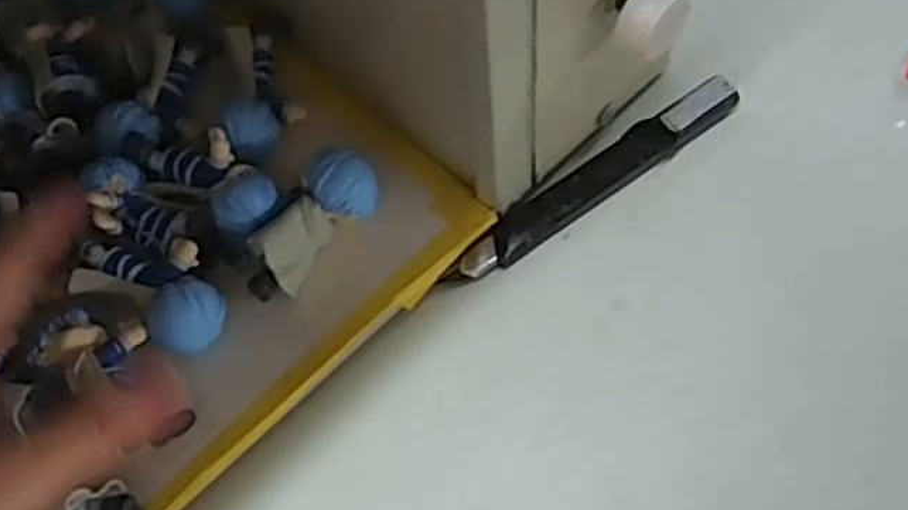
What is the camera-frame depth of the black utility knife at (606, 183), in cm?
34.6
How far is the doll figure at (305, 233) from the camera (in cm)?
32.2
